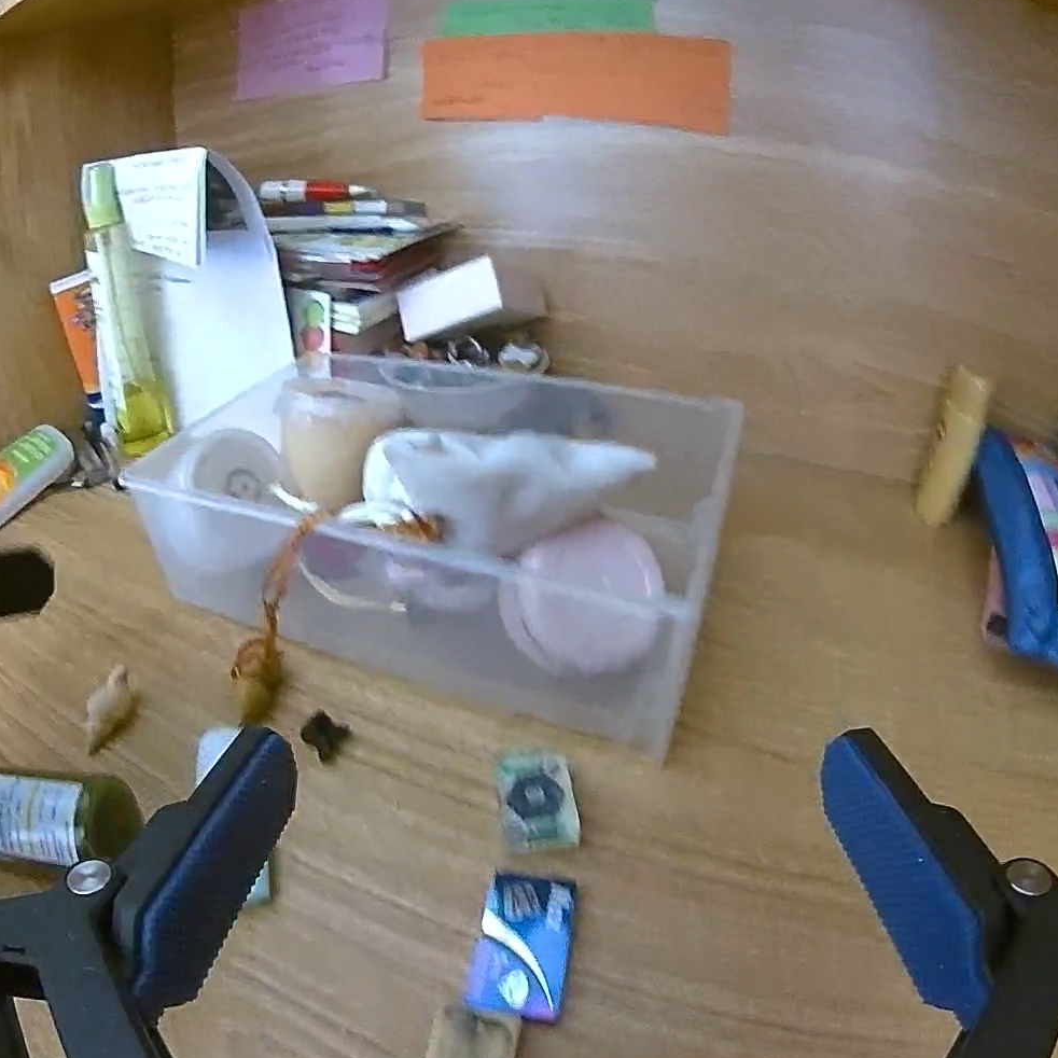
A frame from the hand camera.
<question>Treated as a south-up map, would the green packet seen at x=534, y=798 lie to the south of the yellow tube?</question>
<answer>no</answer>
<question>Swiping on a touchscreen showing this image from the green packet seen at x=534, y=798 straight over to the dark green spray bottle seen at x=39, y=817, would the swipe go left or right?</question>
<answer>left</answer>
<question>Explaining to a person looking back at the camera: is the shell on their right or left relative to the black clip?</question>
<answer>right</answer>
<question>Project the centers of the blue packet seen at x=521, y=948 and the shell onto the image's horizontal axis. Which end of the resulting interval, left or right, comes from the blue packet seen at x=521, y=948?</question>
<answer>right</answer>
<question>Measured horizontally, which is nearer the left border of the photo: the dark green spray bottle seen at x=39, y=817 or the black clip?</question>
<answer>the dark green spray bottle</answer>
<question>With x counting up from the image's left edge, would assigning the yellow tube's x to the green packet seen at x=534, y=798 by mistake give an x that is too large or too small?</question>
<answer>too large</answer>
